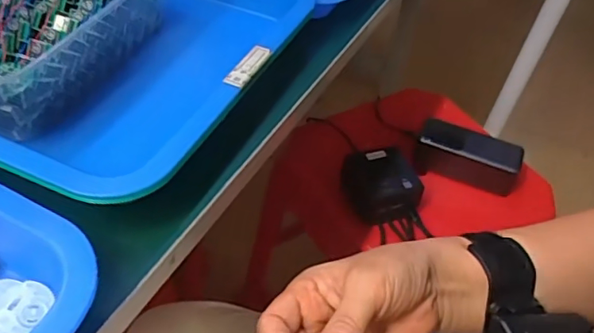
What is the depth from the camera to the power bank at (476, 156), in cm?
67.9
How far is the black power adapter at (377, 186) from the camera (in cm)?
63.4
